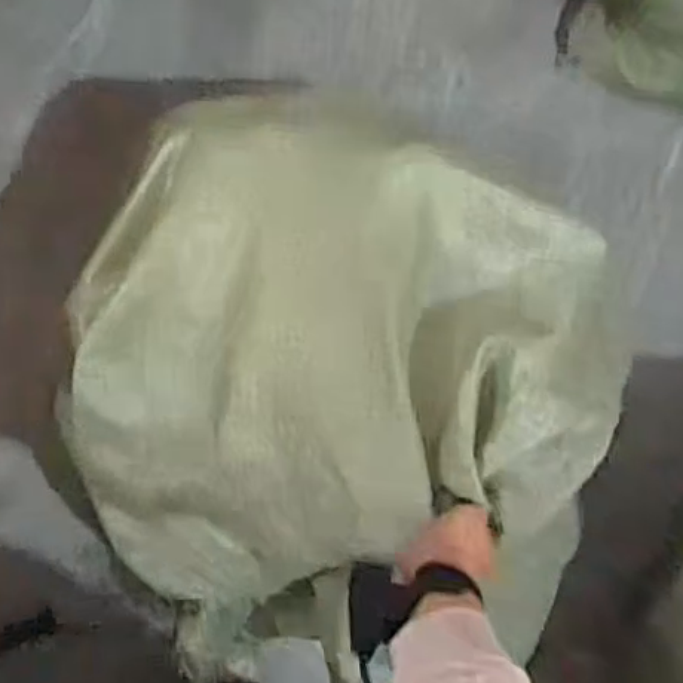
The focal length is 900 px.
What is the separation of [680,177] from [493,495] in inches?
31.45

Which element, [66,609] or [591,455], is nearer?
[591,455]

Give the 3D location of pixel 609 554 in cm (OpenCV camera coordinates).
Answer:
(37.2, 29.7, 126.9)

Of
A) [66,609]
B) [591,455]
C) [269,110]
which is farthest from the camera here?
[66,609]

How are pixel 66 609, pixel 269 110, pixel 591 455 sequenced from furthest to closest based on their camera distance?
pixel 66 609 → pixel 269 110 → pixel 591 455

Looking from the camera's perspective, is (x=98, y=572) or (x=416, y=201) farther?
(x=98, y=572)

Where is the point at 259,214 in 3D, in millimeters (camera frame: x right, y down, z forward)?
(-78, -120, 854)

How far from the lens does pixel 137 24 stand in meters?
1.21

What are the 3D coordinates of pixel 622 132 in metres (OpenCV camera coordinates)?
(0.417, -0.309, 1.371)

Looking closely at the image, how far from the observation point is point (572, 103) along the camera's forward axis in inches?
52.84

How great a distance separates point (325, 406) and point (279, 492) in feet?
0.31

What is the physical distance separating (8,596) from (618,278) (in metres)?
1.01

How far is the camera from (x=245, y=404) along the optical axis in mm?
854

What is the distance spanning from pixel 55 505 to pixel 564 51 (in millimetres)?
957

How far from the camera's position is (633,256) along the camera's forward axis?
1.43 meters

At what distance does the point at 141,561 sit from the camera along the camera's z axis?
3.174 ft

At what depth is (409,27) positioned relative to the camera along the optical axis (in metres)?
1.30

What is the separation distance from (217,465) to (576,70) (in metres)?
0.83

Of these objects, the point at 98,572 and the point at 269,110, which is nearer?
the point at 269,110

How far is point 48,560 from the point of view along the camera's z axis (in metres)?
1.19

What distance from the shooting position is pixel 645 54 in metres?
1.32

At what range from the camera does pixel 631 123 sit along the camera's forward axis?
4.487ft

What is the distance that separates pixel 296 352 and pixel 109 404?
220 millimetres
